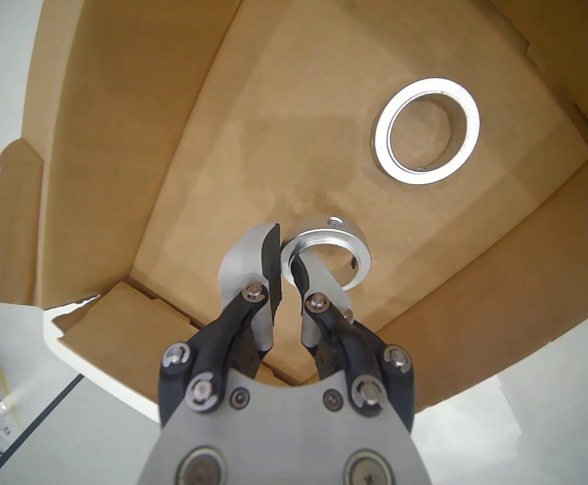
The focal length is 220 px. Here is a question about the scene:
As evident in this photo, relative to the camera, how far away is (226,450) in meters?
0.05

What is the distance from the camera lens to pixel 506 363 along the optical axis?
3.79 inches

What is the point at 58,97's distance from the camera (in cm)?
8.0

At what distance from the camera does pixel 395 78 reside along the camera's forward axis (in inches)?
4.19

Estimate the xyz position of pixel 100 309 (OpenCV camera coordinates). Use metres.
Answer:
(-0.155, 0.053, 0.175)

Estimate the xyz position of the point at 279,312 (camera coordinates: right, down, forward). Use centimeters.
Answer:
(-0.5, 5.6, 18.4)

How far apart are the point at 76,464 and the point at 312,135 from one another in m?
0.73

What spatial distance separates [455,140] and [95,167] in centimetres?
19.0

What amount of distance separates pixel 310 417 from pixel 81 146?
0.481ft

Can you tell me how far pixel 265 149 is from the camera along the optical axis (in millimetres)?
133

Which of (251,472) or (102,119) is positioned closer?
(251,472)

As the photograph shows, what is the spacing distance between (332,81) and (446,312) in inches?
6.03

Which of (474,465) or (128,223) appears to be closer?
(128,223)

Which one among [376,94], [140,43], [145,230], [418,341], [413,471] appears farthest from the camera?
[145,230]

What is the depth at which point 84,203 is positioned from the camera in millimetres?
121

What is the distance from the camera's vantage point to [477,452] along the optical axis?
243 mm

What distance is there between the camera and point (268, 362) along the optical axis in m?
0.21

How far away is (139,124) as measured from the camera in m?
0.11

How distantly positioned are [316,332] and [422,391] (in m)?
0.09

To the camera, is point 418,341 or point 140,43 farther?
point 418,341

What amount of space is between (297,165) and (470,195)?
0.335ft

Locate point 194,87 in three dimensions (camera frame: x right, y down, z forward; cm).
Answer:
(-5.3, -9.0, 12.0)

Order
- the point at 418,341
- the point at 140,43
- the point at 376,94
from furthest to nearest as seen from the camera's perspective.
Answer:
1. the point at 418,341
2. the point at 376,94
3. the point at 140,43
